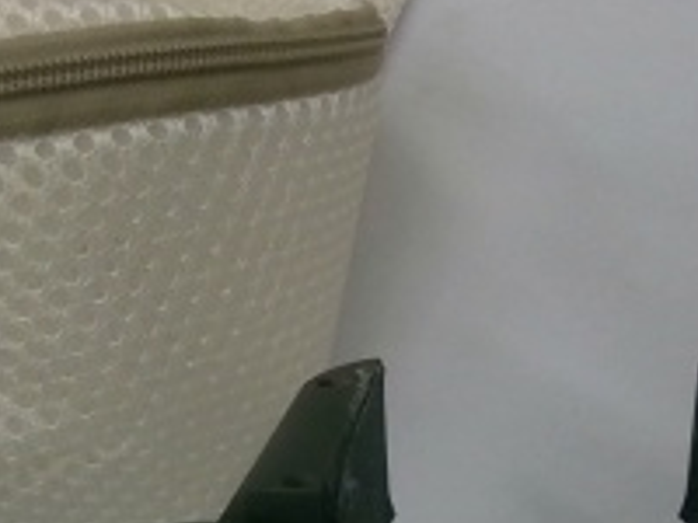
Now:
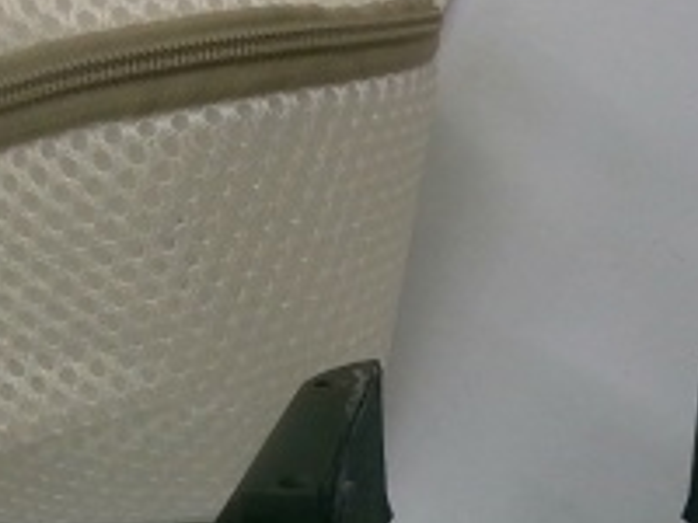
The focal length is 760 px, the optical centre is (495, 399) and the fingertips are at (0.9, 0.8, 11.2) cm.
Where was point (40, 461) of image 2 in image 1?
out of view
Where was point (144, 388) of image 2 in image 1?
[45, 430]
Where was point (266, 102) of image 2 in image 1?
[185, 120]
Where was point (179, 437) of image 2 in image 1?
[86, 481]
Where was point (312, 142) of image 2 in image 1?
[233, 165]
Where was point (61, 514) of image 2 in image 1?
out of view
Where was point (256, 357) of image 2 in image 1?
[172, 396]
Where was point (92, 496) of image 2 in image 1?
out of view
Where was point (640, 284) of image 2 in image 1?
[611, 296]
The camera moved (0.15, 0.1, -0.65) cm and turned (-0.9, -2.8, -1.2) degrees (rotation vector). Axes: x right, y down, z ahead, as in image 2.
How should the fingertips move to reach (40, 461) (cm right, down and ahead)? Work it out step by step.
Same point in image 1: out of view, so can't triangulate
Estimated depth: about 14.1 cm
Right of the camera = (x - centre x) * depth / focal length = (40 - 495) * 14.1 / 760 = -8.4 cm
Down from the camera = (y - centre y) * depth / focal length = (461 - 399) * 14.1 / 760 = 1.2 cm
Offset = (right, down, depth) - fingertips = (-8.4, 1.2, 14.1) - (0.9, 0.8, 11.2) = (-9.3, 0.4, 2.9) cm
Between the fingers? no
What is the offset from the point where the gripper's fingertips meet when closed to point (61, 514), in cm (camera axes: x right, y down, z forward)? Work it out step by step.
Same point in image 1: out of view, so can't triangulate
Estimated depth: about 15.9 cm
Right of the camera = (x - centre x) * depth / focal length = (61 - 495) * 15.9 / 760 = -9.1 cm
Down from the camera = (y - centre y) * depth / focal length = (514 - 399) * 15.9 / 760 = 2.4 cm
Offset = (right, down, depth) - fingertips = (-9.1, 2.4, 15.9) - (0.9, 0.8, 11.2) = (-10.0, 1.6, 4.7) cm
Between the fingers? no
